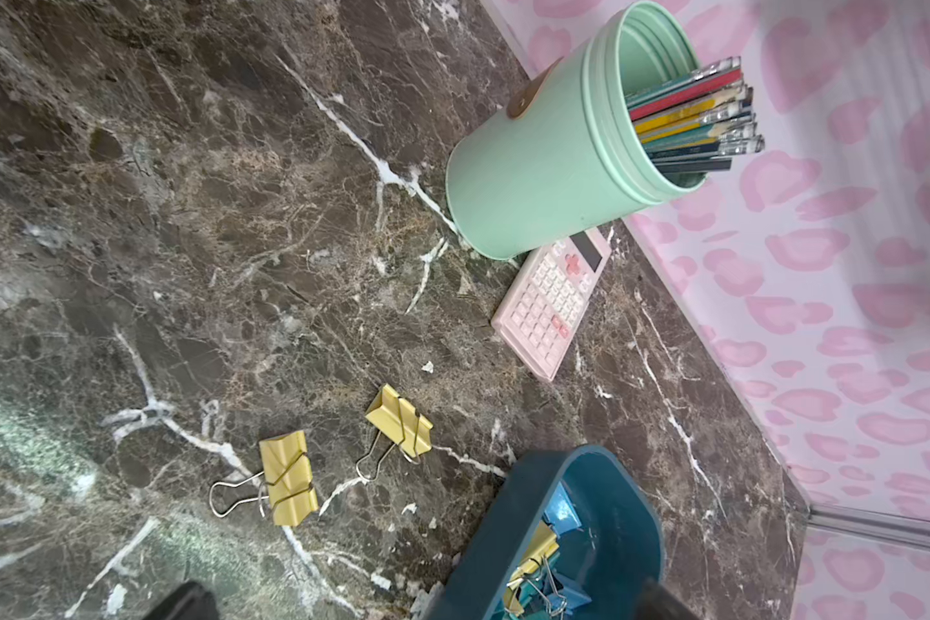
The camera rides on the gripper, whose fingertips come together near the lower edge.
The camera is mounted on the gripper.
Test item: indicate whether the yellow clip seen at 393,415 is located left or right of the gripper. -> left
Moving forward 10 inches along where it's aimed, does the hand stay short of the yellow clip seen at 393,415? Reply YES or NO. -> NO
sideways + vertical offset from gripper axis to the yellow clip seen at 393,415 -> 0.7 inches to the left, then 3.2 inches down
